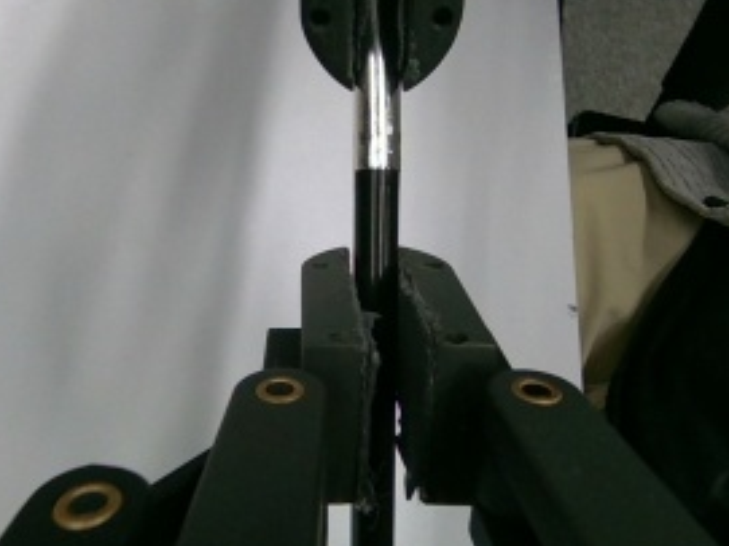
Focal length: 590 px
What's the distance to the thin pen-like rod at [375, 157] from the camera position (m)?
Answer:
about 0.084 m
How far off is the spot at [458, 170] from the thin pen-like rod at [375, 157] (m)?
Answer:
about 0.130 m
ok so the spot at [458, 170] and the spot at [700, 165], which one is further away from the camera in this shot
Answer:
the spot at [700, 165]
